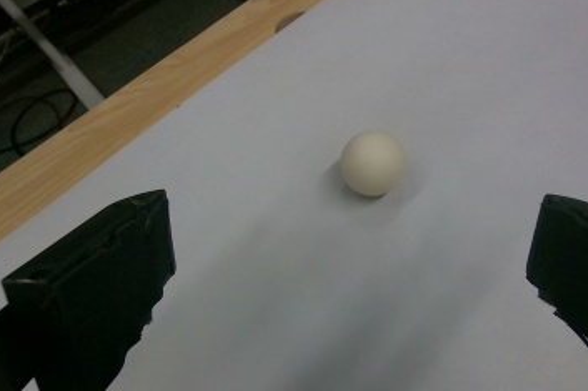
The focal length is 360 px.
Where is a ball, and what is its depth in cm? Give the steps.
Location: (370, 163)
Edge pixels: (348, 188), (397, 140)
Span in the image = √((397 - 348)² + (188 - 140)²) = 69 px
Actual span ≈ 4.1 cm
Depth = focal length × actual span / span in the image = 360 × 4.1 / 69 = 21.4 cm
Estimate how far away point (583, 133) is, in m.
0.24
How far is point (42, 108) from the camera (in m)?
1.34
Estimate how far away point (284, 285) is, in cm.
21.4
